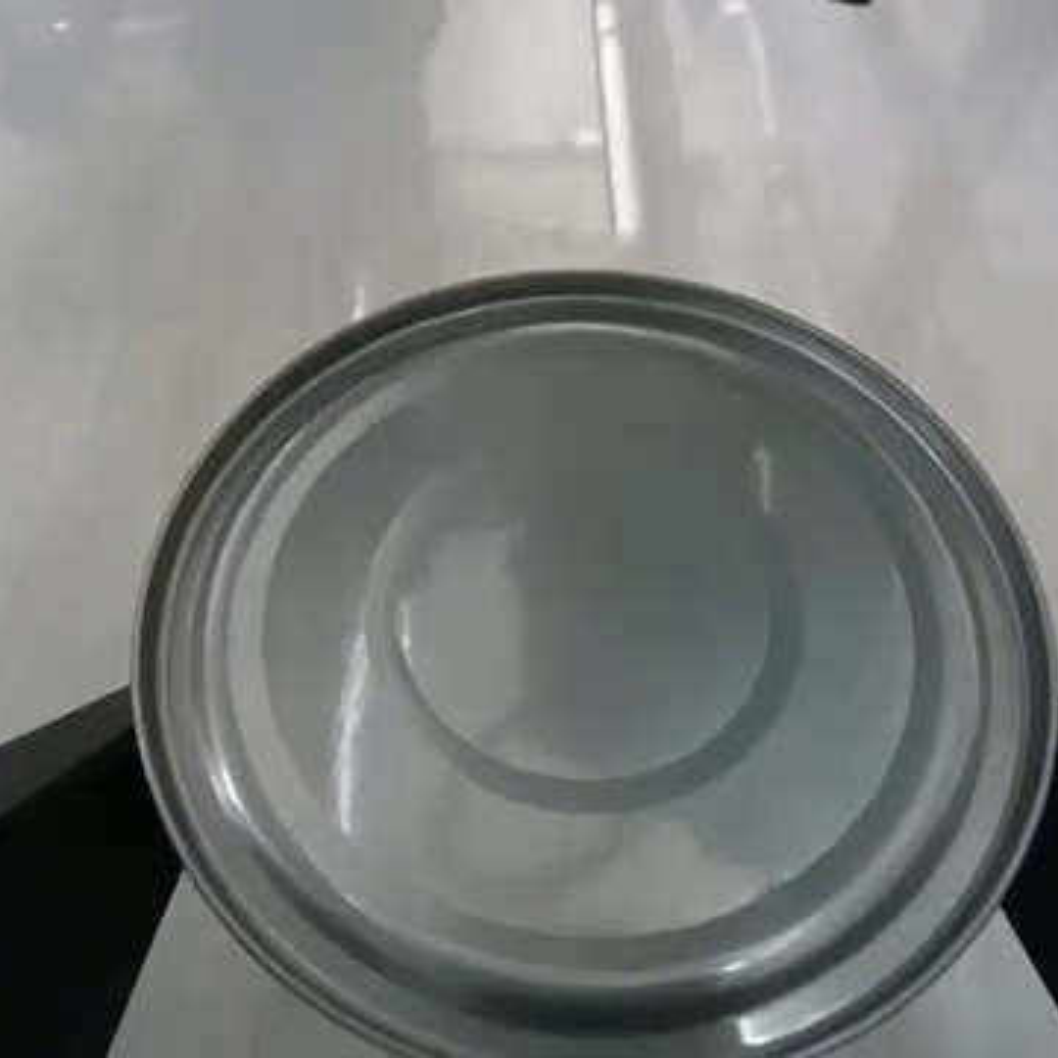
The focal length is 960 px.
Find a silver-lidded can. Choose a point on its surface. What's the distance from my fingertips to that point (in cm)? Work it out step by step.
Where the fingertips would meet: pixel (578, 706), depth ≈ 11.0 cm
Silver-lidded can: pixel (595, 665), depth ≈ 8.0 cm
Ahead = object depth − fingertip depth = 8.0 − 11.0 = -3.0 cm
Right of the fingertips ≈ -0.1 cm
Down from the fingertips ≈ -0.8 cm
Total distance = √(ahead² + right² + down²) = √((-3.0)² + (-0.1)² + (-0.8)²) = 3.1 cm
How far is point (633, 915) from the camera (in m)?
0.072
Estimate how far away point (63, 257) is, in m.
0.200
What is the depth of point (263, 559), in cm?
8.3
